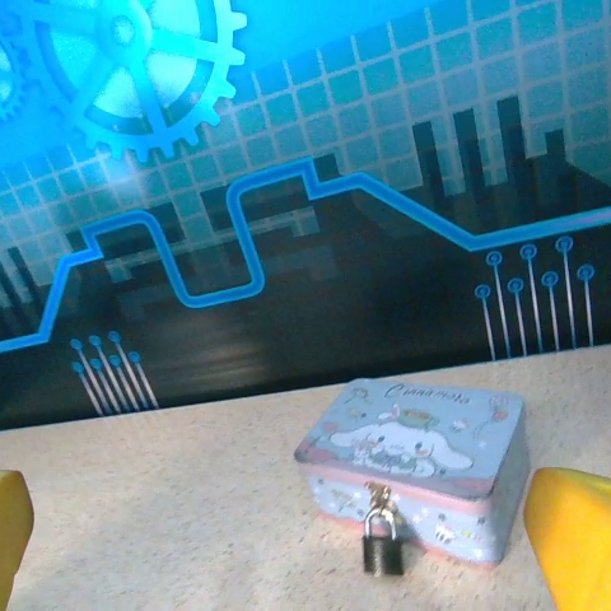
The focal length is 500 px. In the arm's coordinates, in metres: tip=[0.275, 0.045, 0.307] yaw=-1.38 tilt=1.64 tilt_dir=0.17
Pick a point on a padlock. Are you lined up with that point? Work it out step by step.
Padlock: at (383, 541)
Where the gripper would land, going straight down: below the image
Offset right in the image: about 0.004 m
Offset up in the image: about 0.227 m
Image right, in the arm's axes = (cos(yaw), sin(yaw)) = (cos(-1.38), sin(-1.38)) = (0.190, -0.982)
Image up, in the arm's axes = (-sin(yaw), cos(yaw)) = (0.982, 0.190)
Move = offset right * image right + offset up * image up = 0.004 * (0.190, -0.982) + 0.227 * (0.982, 0.190) = (0.224, 0.039) m
Goal = tip + move = (0.275, 0.045) + (0.224, 0.039) = (0.499, 0.084) m
Length of the move = sqrt(0.224^2 + 0.039^2) = 0.227 m
Lined up (within 0.02 m)? 0.227 >= 0.02, so no
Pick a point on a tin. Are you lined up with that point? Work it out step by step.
Tin: at (420, 447)
Where the gripper would land, going straight down: below the image
Offset right in the image: about 0.055 m
Offset up in the image: about 0.269 m
Image right, in the arm's axes = (cos(yaw), sin(yaw)) = (cos(-1.38), sin(-1.38)) = (0.190, -0.982)
Image up, in the arm's axes = (-sin(yaw), cos(yaw)) = (0.982, 0.190)
Move = offset right * image right + offset up * image up = 0.055 * (0.190, -0.982) + 0.269 * (0.982, 0.190) = (0.275, -0.003) m
Goal = tip + move = (0.275, 0.045) + (0.275, -0.003) = (0.550, 0.042) m
Length of the move = sqrt(0.275^2 + (-0.003)^2) = 0.275 m
Lined up (within 0.02 m)? 0.275 >= 0.02, so no
